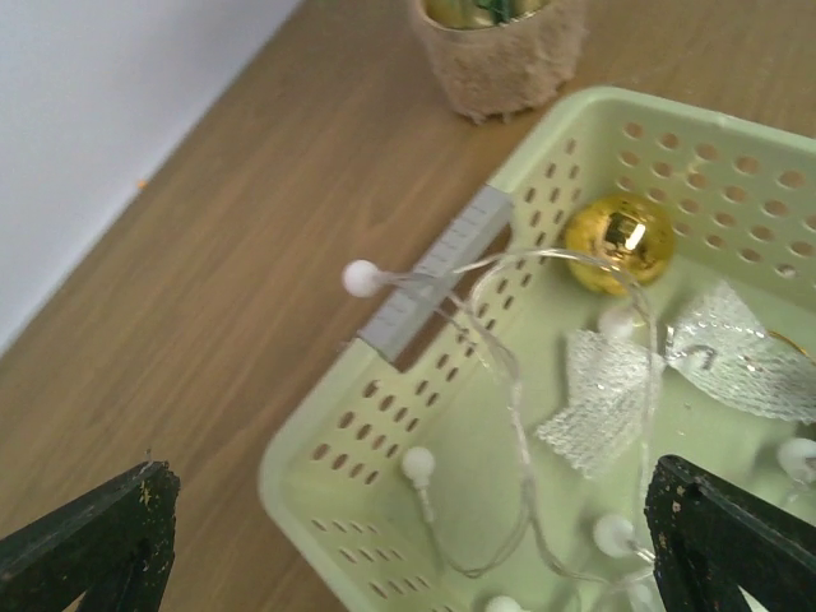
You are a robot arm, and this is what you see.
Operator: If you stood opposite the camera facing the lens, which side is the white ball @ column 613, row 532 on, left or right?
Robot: left
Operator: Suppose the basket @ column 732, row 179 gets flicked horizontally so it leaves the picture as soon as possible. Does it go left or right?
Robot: right
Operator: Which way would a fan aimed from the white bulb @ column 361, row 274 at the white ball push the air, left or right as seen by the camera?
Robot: right
